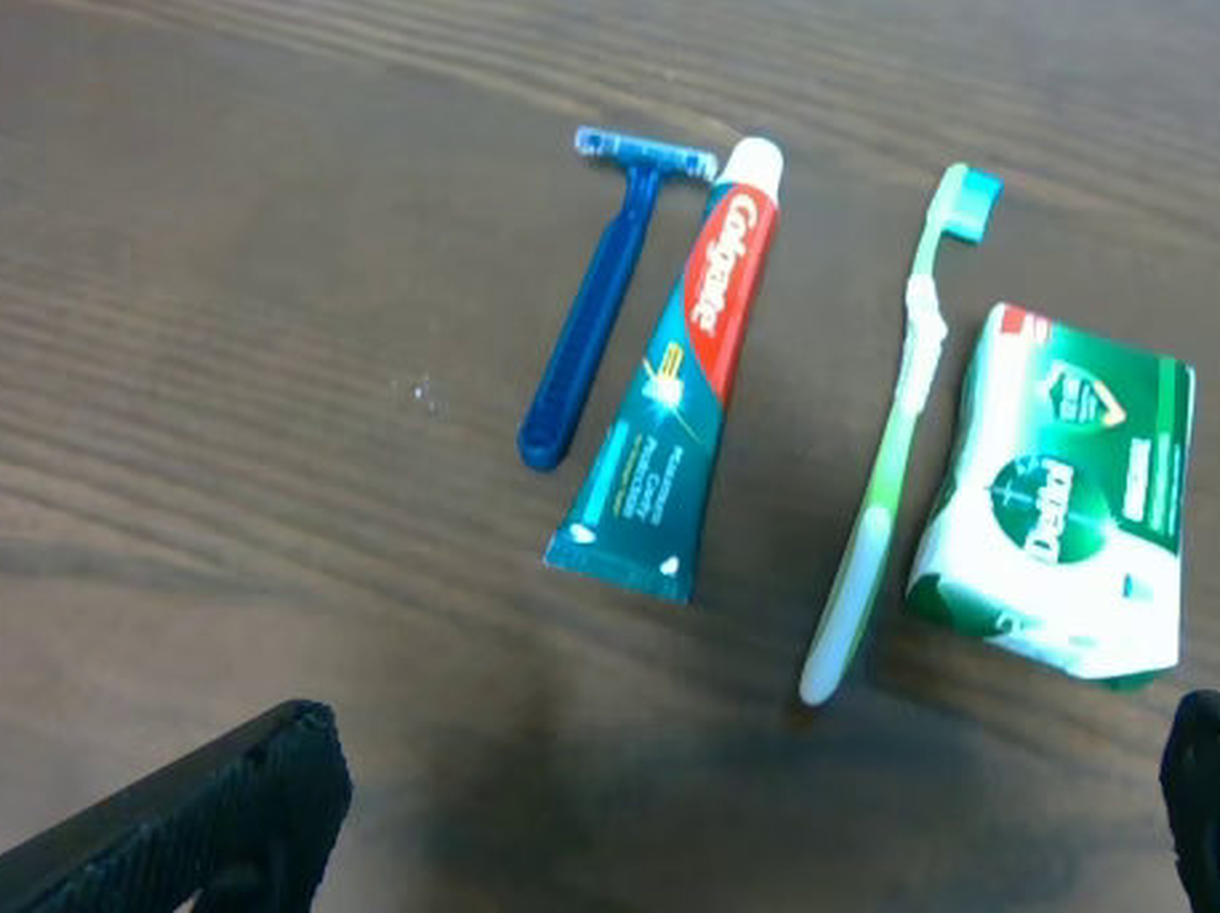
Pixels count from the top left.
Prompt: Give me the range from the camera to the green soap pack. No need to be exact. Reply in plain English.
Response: Roughly 19cm.

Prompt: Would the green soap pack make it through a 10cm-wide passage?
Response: yep

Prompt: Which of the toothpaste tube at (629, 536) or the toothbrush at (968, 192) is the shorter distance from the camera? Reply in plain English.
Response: The toothpaste tube is in front.

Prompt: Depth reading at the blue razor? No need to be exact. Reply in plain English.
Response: The depth is 27cm.

